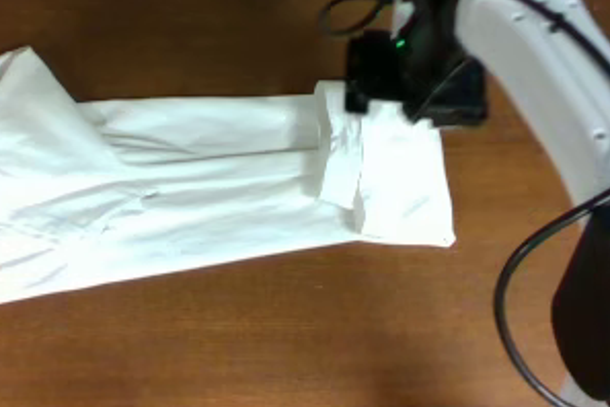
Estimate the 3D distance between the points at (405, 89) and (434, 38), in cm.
8.4
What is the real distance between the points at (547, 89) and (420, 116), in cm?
24.1
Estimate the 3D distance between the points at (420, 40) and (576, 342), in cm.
25.9
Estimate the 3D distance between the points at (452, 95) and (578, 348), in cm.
28.2
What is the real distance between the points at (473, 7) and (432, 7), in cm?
4.5
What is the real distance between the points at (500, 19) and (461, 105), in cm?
20.0
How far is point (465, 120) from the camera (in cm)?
77.3
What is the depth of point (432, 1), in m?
0.618
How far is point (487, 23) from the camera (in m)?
0.576
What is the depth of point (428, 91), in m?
0.742
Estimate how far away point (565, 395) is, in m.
0.596
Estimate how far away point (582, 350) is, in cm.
51.1
